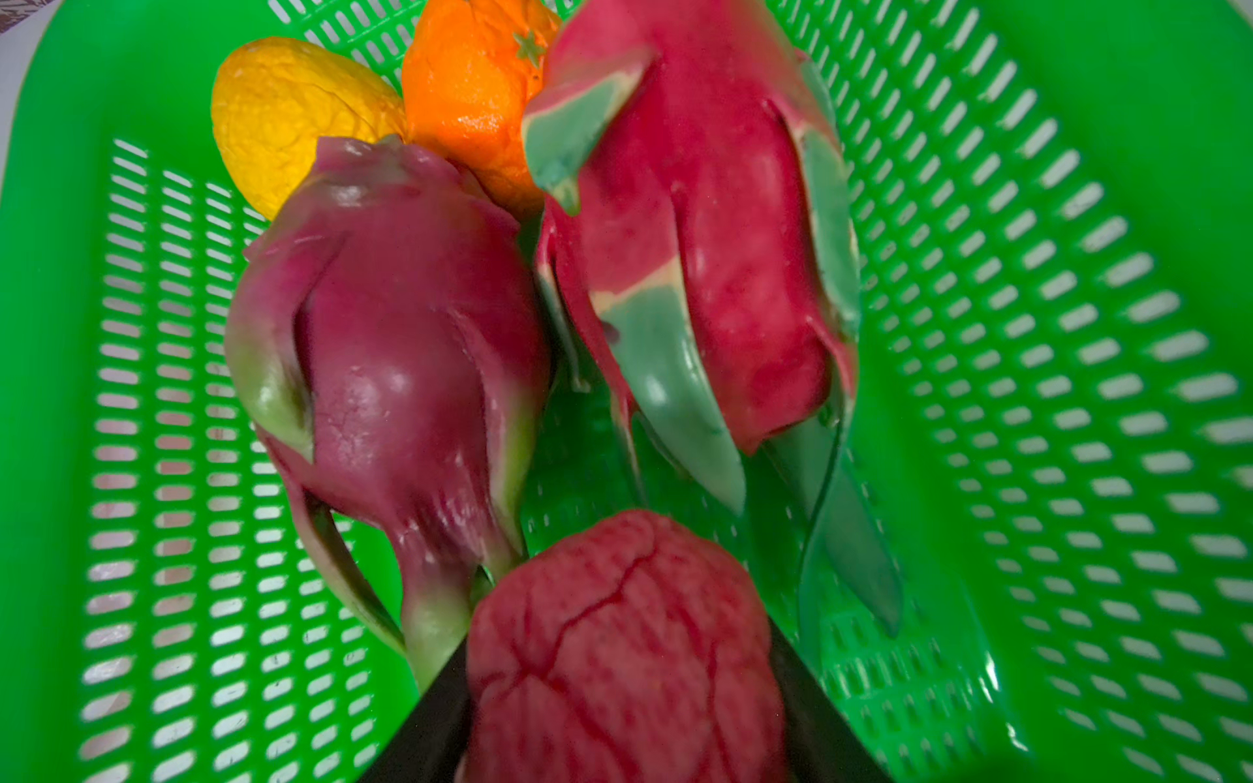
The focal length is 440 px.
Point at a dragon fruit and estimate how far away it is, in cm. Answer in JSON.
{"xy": [389, 349], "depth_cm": 9.4}
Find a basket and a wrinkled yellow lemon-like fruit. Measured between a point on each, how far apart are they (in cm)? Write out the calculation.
Basket: at (1046, 128), depth ≈ 9.1 cm
Wrinkled yellow lemon-like fruit: at (293, 93), depth ≈ 14.8 cm
Gap in the image plane ≈ 20.4 cm
Depth gap = 14.8 - 9.1 = 5.7 cm
Straight-line distance = √(gap in the image plane² + depth gap²) = √(20.4² + 5.7²) = 21.2 cm
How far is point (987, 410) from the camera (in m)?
0.12
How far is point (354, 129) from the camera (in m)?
0.15
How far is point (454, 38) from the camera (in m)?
0.13
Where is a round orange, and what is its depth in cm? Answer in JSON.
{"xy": [472, 77], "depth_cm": 13.5}
